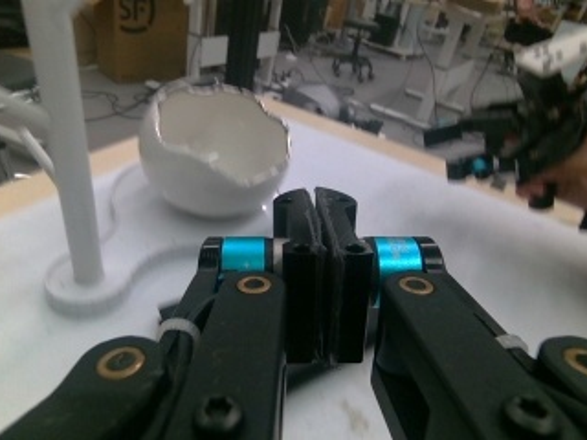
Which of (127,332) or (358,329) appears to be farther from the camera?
(127,332)

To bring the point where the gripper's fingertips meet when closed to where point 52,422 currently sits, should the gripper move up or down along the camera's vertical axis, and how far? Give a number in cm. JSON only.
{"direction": "down", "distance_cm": 1.8}

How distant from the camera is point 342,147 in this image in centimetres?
60.1

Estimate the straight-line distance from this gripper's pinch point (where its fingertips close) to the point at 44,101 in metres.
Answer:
0.17

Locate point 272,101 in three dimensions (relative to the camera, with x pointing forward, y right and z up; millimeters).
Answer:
(758, -41, 226)

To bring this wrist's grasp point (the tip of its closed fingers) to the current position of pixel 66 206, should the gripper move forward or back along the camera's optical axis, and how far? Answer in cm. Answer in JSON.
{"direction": "forward", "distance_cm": 12.5}

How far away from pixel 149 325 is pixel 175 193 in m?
0.11

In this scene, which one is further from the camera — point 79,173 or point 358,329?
point 79,173

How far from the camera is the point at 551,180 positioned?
0.39 m

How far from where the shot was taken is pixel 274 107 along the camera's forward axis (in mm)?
734

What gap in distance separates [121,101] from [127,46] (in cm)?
39.7

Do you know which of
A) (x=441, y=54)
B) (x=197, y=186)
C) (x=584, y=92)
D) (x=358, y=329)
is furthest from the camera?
(x=441, y=54)

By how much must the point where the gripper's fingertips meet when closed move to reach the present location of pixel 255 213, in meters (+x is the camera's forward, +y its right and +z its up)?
(0.276, -0.042, 0.013)

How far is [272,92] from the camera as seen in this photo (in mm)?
2693

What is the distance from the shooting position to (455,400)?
0.05 meters

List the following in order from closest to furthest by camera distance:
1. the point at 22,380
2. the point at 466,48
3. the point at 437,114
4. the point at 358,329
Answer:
the point at 358,329
the point at 22,380
the point at 466,48
the point at 437,114

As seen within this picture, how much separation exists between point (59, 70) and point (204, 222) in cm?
18.6

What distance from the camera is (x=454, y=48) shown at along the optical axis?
257.3 centimetres

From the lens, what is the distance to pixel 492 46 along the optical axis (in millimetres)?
4259

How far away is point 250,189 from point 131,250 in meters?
0.11

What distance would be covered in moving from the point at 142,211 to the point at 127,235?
0.04m

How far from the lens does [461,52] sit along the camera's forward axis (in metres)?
2.84

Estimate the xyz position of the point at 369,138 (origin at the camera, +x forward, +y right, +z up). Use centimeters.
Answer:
(69.7, 13.1, 14.2)

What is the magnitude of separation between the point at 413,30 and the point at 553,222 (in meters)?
4.42

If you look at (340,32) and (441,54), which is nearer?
(441,54)

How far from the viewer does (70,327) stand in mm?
258

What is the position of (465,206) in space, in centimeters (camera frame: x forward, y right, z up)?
(52.4, 22.1, 1.8)
